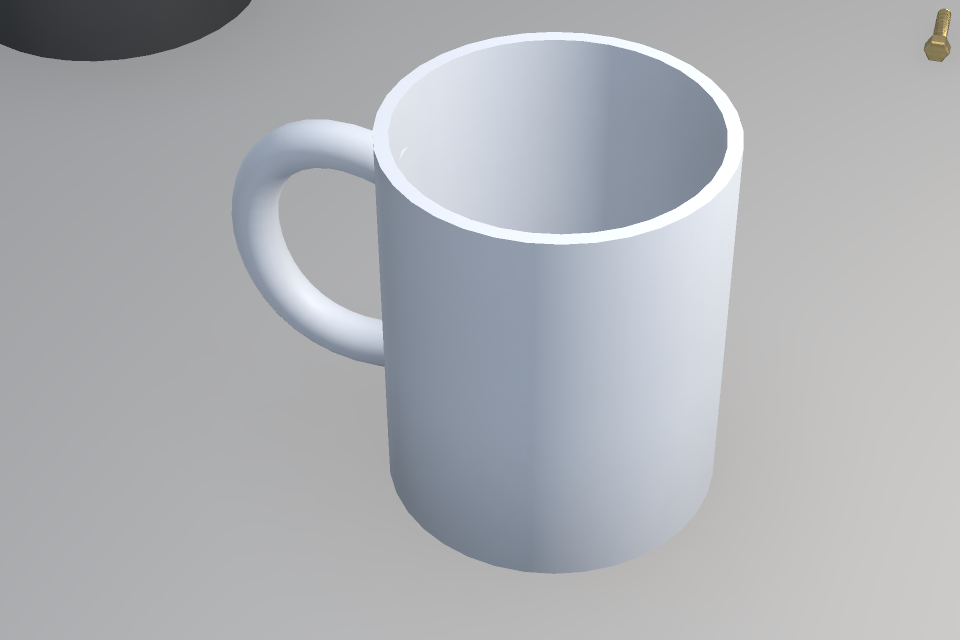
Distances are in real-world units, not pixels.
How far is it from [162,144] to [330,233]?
0.200ft

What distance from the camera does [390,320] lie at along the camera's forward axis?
392 mm

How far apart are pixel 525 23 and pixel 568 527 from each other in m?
0.214

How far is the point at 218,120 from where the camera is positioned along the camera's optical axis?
1.750 feet

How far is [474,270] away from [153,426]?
11.3cm

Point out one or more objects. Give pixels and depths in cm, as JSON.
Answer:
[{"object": "mug", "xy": [526, 332], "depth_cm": 36.5}]

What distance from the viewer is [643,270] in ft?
1.180

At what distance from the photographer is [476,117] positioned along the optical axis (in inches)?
16.17

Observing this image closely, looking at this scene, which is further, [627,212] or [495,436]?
[627,212]

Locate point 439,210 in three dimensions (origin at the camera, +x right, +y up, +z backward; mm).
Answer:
(-7, 20, -359)

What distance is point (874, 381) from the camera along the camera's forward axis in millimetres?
451

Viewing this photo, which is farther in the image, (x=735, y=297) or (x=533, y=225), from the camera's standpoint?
(x=735, y=297)

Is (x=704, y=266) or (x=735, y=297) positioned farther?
(x=735, y=297)

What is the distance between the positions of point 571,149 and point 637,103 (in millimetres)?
20

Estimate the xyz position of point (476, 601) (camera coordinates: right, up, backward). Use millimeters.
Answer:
(-1, -57, -401)

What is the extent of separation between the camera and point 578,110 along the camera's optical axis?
41.4 centimetres

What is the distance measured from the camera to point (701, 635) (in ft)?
1.292

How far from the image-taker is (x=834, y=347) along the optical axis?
0.460 m
